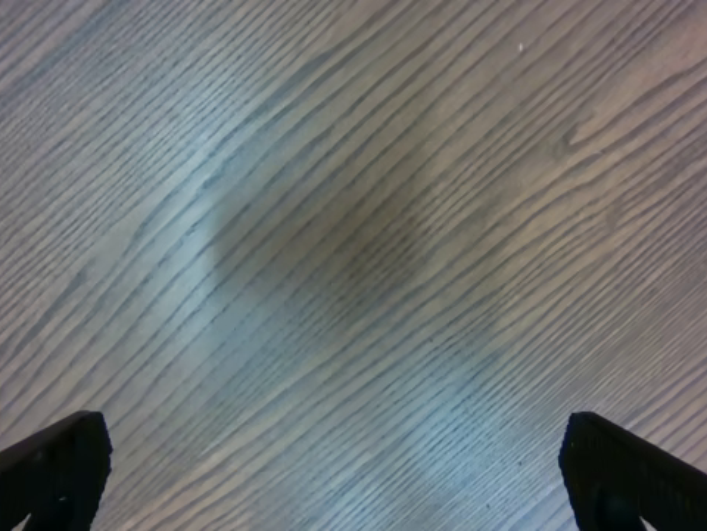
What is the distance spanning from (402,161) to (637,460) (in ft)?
0.665

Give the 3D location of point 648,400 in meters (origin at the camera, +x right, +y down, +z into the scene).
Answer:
(0.183, 0.084, 0.305)

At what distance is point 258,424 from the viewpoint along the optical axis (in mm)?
272

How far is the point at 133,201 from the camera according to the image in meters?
0.241

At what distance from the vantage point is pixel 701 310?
0.300m

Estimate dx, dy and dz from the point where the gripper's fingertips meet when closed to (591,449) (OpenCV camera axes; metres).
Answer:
(0.048, -0.002, -0.007)

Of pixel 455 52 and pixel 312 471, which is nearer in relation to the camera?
pixel 455 52

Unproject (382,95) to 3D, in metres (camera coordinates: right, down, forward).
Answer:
(0.015, -0.089, 0.250)

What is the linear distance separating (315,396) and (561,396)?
5.89 inches

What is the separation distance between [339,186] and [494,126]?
90 millimetres

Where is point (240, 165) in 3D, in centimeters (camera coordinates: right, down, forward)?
(-5.9, -5.2, 24.6)

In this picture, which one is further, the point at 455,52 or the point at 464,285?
the point at 464,285

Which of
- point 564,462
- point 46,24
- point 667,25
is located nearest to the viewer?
point 564,462

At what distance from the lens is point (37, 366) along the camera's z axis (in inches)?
9.78

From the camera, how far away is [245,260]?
0.255m

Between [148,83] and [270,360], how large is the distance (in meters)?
0.159

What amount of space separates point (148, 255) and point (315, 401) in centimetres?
12.4

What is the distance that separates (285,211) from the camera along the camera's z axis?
253mm

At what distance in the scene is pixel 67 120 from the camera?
0.230 metres

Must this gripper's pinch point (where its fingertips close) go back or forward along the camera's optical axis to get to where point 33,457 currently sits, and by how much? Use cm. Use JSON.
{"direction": "back", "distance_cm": 2.5}

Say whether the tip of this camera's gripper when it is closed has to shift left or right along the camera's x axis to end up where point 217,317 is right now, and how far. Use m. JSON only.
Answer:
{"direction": "left", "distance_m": 0.069}

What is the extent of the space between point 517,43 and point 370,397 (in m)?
0.210

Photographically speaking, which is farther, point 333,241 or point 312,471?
point 312,471

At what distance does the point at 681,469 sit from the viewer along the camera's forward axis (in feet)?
0.233

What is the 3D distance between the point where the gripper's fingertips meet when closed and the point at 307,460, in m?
0.203

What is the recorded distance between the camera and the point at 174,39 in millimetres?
231

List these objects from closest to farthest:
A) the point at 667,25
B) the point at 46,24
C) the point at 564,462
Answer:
the point at 564,462
the point at 46,24
the point at 667,25
